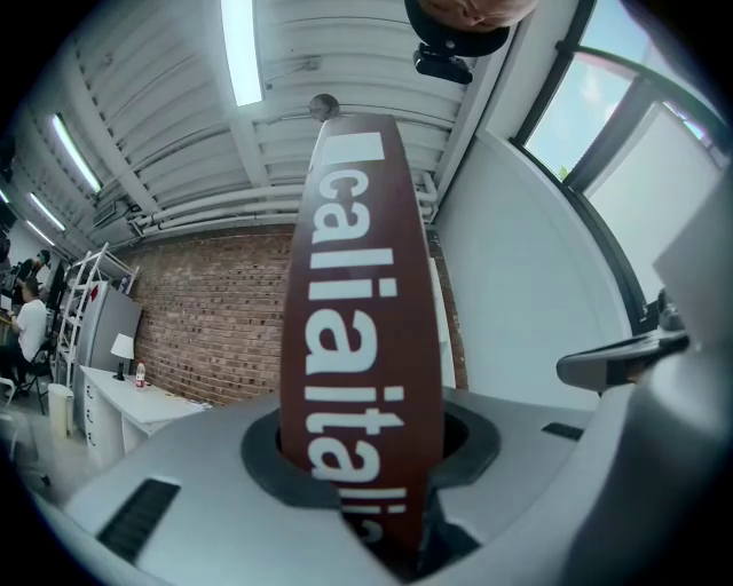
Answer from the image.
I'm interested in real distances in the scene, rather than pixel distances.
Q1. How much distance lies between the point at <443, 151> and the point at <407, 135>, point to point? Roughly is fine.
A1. 0.4 m

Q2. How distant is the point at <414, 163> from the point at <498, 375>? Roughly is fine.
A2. 2.0 m

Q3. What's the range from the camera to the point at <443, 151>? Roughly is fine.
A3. 1.3 m

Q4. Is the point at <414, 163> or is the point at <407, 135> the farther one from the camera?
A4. the point at <414, 163>

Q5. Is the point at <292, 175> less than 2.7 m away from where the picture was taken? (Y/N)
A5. Y

